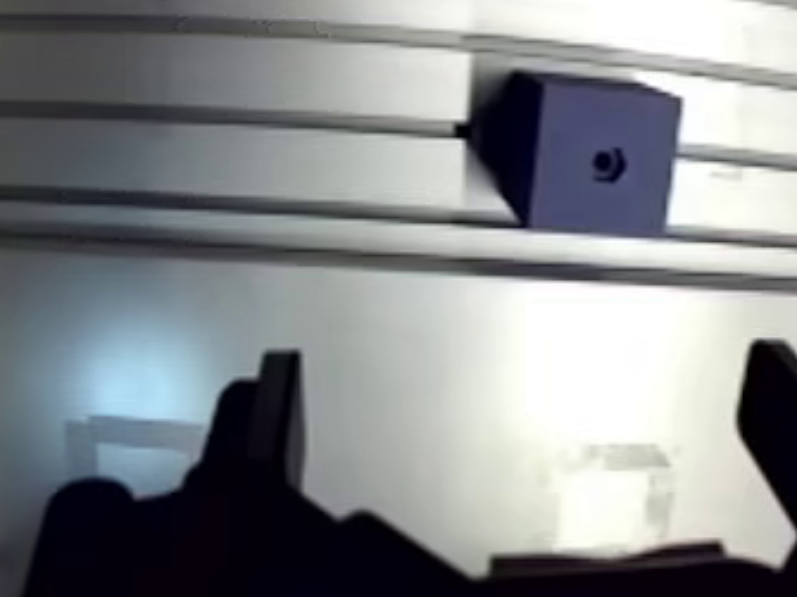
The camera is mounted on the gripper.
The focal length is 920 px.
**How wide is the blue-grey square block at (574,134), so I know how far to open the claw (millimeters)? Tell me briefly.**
Side to side, the width of the blue-grey square block at (574,134) is about 74 mm.

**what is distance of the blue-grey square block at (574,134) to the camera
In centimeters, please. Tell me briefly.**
In this image, the depth of the blue-grey square block at (574,134) is roughly 43.6 cm.

